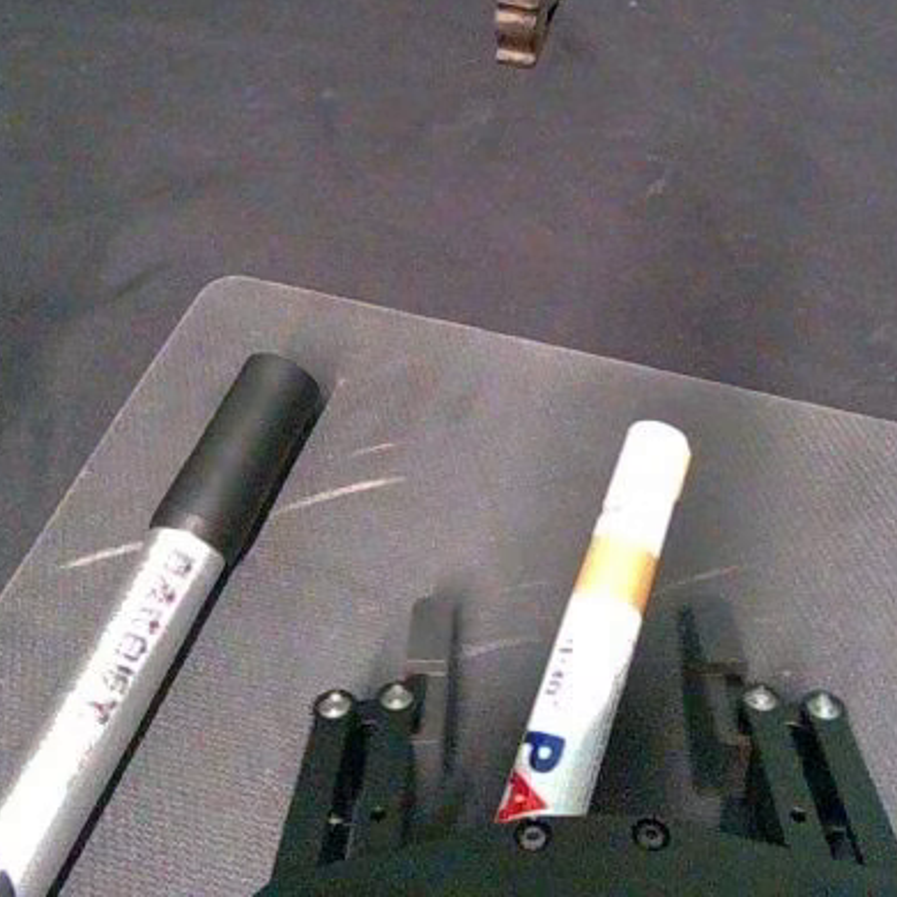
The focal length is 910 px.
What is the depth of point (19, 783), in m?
0.158
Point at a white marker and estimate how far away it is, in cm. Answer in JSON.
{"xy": [560, 760], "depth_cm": 14.6}
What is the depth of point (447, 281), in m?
0.245
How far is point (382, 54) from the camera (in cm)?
30.7
